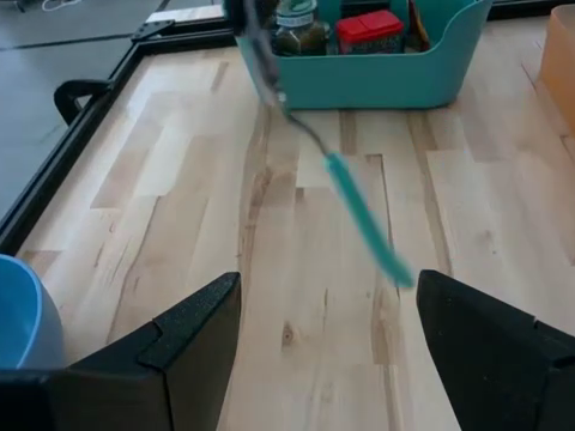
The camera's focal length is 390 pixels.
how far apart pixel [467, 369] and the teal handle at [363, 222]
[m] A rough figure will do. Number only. 0.26
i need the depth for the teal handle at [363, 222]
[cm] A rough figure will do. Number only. 33
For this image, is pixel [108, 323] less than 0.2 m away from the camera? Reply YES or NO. NO
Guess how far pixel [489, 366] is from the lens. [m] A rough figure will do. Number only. 0.07
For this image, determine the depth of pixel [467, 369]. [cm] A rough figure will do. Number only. 8
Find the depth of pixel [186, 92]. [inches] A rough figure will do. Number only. 21
